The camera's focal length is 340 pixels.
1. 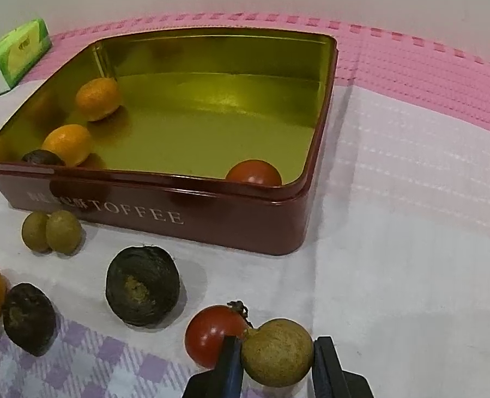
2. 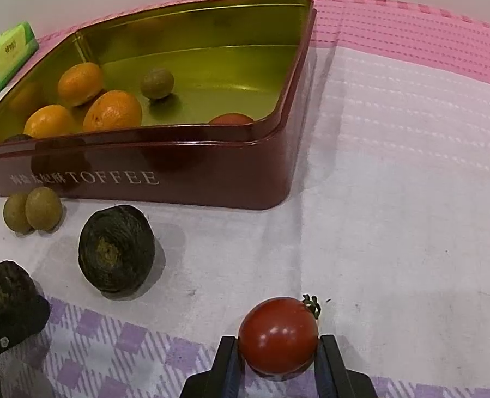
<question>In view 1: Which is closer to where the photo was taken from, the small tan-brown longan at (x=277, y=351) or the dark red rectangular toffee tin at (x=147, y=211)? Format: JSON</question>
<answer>{"value": "small tan-brown longan"}</answer>
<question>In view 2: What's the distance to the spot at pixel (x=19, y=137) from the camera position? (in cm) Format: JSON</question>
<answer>{"value_cm": 19.3}</answer>
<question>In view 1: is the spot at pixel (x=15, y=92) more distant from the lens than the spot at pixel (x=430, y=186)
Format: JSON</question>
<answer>{"value": true}</answer>
